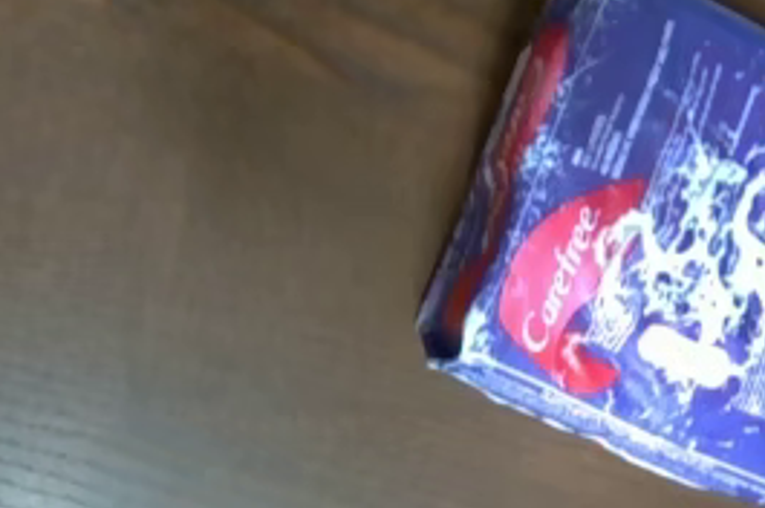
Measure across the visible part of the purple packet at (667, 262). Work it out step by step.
Physical size ≈ 12.5 cm
Endpoints: (596, 441), (760, 31)
Apparent size = √((760 - 596)² + (441 - 31)²) = 442 px
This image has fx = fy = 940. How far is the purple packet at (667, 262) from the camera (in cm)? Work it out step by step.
Depth = focal length × physical size / apparent size = 940 × 12.5 / 442 = 26.6 cm
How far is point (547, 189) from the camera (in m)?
0.26
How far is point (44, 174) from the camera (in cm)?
29.5
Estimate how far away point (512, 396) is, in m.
0.27
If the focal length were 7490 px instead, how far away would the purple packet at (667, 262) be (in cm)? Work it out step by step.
Depth = focal length × physical size / apparent size = 7490 × 12.5 / 442 = 211.8 cm
